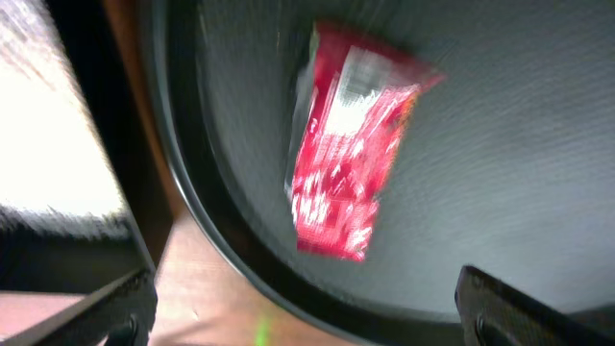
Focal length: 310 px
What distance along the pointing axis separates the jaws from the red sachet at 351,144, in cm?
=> Roughly 6.6 centimetres.
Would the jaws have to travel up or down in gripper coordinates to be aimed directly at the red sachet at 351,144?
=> Up.
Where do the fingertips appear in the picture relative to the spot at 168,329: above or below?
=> Above.
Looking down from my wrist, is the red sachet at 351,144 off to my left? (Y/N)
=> N.
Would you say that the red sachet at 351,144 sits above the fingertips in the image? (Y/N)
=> Y.
